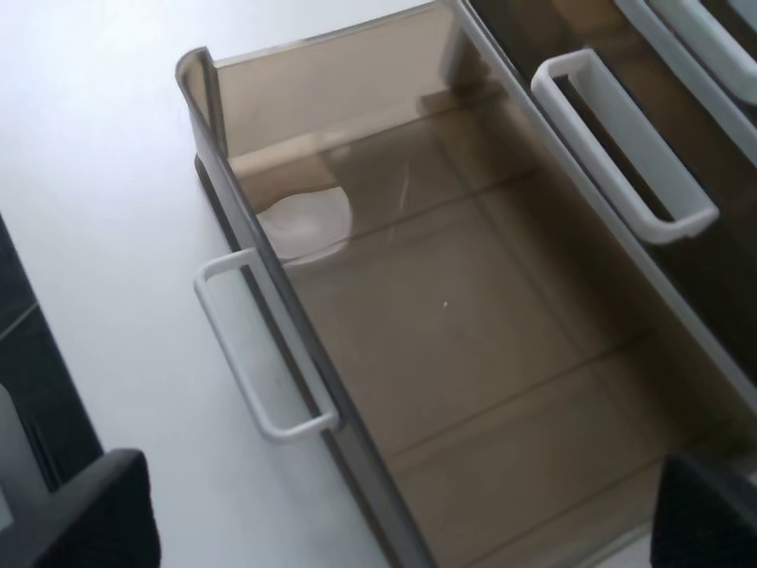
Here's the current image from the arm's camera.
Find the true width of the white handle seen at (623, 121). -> ~0.033 m
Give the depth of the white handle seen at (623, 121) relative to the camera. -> ~0.327 m
